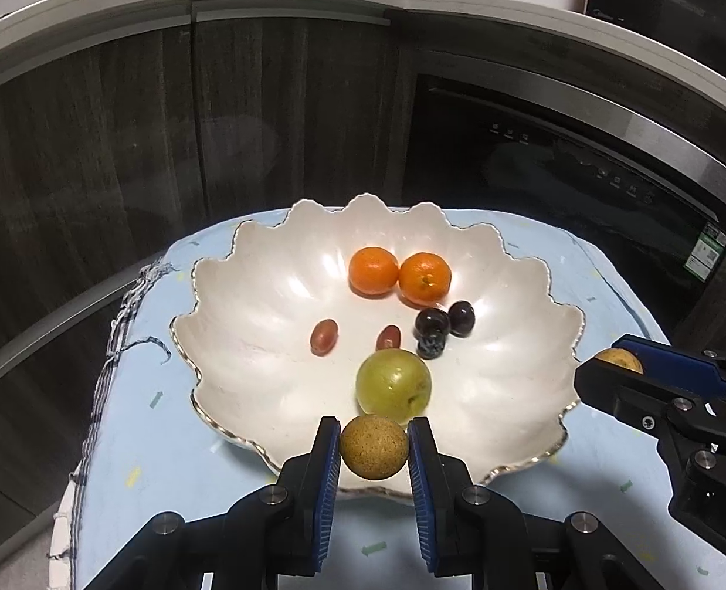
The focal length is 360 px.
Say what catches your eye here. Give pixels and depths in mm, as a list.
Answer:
- speckled brown longan [375, 446]: 103 mm
- pale blue cloth [601, 265]: 402 mm
- scalloped white bowl [272, 289]: 299 mm
- green fruit [394, 382]: 203 mm

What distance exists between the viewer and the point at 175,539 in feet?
0.186

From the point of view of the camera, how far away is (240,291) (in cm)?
27.3

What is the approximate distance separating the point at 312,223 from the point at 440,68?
1.454ft

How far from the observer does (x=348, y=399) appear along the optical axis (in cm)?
24.1

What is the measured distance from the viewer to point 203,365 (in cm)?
19.8

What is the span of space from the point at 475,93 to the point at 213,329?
1.824ft

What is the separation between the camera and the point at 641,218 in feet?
1.357

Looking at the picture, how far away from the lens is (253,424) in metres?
0.191

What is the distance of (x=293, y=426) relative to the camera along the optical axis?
21.5cm

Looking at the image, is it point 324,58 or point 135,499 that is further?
point 324,58

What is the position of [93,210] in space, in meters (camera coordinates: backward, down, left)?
(-0.352, -0.117, 0.337)

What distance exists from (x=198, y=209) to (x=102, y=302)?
0.637 ft

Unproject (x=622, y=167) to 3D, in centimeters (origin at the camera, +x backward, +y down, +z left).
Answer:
(-40.5, -20.1, -37.5)

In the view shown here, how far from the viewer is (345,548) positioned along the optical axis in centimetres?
16.6

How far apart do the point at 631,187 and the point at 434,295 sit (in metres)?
0.386

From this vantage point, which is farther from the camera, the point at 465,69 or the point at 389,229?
the point at 465,69

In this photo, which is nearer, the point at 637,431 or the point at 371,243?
the point at 637,431
